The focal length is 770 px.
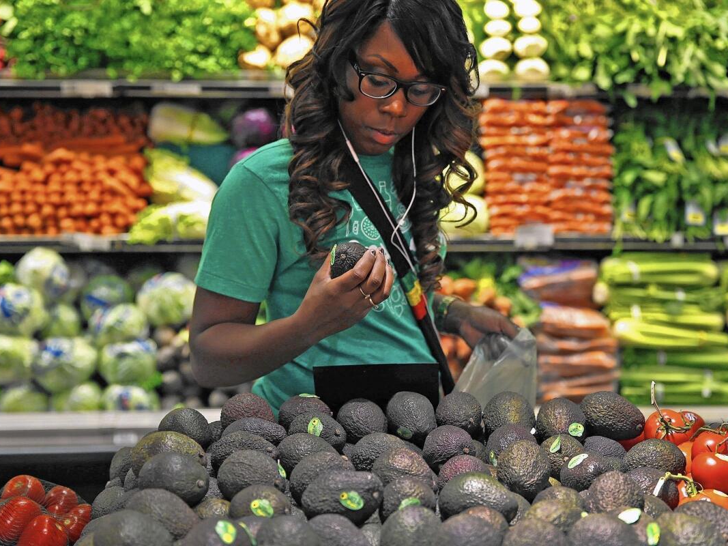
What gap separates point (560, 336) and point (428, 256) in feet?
7.39

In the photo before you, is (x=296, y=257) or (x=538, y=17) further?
(x=538, y=17)

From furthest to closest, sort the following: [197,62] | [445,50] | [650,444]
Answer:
[197,62]
[445,50]
[650,444]

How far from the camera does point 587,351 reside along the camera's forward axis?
12.8ft

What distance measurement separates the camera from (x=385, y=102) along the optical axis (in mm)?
1563

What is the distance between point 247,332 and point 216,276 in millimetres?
130

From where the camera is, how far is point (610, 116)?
4.14 m

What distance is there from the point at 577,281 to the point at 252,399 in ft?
9.20

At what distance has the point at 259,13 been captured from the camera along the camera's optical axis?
13.0 ft

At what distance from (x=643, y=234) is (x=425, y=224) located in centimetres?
235

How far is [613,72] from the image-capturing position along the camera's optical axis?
3774 millimetres

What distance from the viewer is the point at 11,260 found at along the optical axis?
398 cm

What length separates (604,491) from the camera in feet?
3.60

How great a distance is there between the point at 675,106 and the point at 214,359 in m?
3.38

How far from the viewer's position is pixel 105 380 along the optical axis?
12.8 ft

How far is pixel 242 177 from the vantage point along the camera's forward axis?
159 centimetres

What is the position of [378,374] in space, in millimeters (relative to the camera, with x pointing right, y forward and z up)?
(28, 1513, -198)

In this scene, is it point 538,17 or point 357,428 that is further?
point 538,17

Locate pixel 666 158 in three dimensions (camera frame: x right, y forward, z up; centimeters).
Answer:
(154, 395, 58)

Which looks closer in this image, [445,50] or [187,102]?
[445,50]

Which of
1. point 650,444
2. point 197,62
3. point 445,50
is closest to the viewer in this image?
point 650,444

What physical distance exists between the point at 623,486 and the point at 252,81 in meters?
3.01

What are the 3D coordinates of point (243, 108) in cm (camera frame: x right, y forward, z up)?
(-64, 406, 86)
